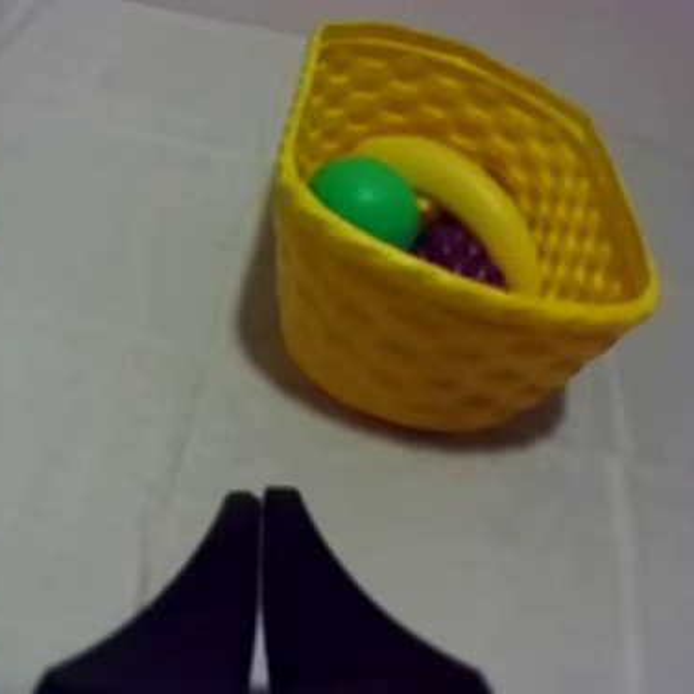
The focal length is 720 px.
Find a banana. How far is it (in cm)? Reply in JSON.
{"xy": [464, 202], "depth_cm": 37.6}
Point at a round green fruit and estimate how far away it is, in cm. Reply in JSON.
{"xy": [366, 202], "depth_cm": 33.6}
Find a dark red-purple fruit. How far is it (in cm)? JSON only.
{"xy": [456, 246], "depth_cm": 36.3}
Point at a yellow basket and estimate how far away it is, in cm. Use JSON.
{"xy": [388, 353], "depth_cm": 28.5}
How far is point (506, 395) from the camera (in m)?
0.30
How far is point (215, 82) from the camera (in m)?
0.49
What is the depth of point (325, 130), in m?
0.39
